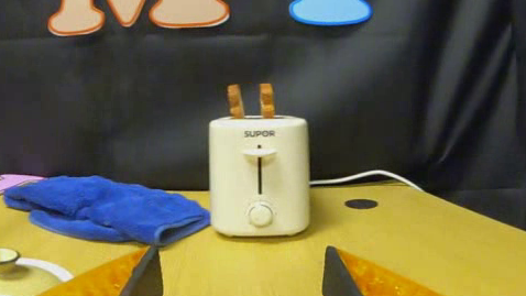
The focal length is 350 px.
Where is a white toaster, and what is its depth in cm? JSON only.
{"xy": [259, 145], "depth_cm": 41.0}
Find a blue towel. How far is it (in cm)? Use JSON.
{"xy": [92, 209], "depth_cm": 44.0}
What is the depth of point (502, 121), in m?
0.582
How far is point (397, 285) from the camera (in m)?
0.103
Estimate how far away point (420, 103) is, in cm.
64.4
